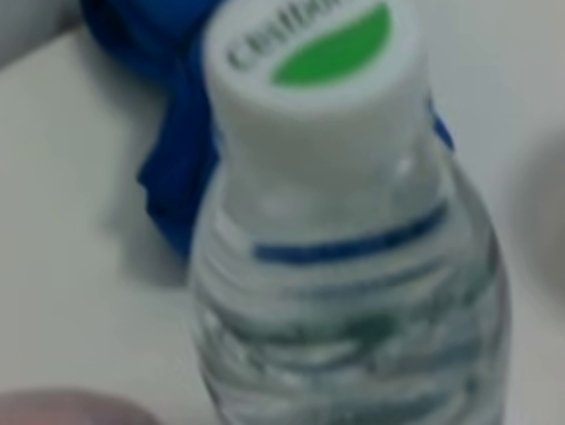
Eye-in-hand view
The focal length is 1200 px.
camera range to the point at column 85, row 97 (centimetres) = 41.6
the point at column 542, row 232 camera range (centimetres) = 35.8
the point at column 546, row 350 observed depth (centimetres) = 33.3
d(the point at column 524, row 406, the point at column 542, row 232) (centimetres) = 5.9
